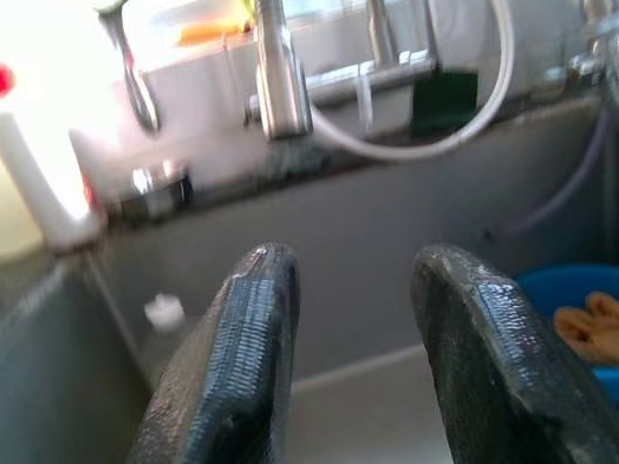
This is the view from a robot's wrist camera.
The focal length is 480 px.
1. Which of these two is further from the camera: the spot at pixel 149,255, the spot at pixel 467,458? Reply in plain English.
It's the spot at pixel 149,255.
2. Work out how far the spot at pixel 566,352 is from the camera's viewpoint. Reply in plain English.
6.2 centimeters.
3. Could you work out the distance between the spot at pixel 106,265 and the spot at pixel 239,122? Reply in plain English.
I'd say 18.8 centimeters.
